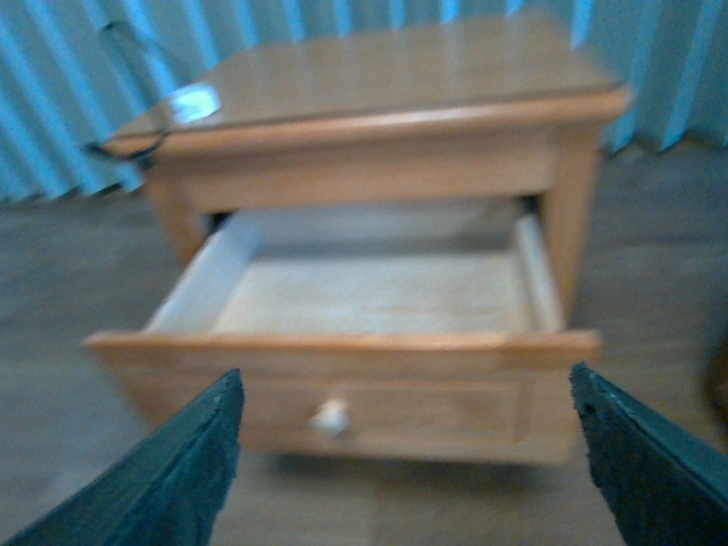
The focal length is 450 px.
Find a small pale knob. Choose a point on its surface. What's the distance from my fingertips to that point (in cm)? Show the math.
Where the fingertips would meet: at (400, 380), depth ≈ 10.0 cm
Small pale knob: at (332, 418), depth ≈ 34.5 cm
Forward = object depth - fingertip depth = 34.5 - 10.0 = 24.5 cm
Right of the fingertips ≈ -3.2 cm
Down from the fingertips ≈ 8.4 cm
Total distance = √(forward² + right² + down²) = √(24.5² + (-3.2)² + 8.4²) = 26.1 cm
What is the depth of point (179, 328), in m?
0.438
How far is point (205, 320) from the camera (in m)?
0.489
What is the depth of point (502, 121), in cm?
38.4
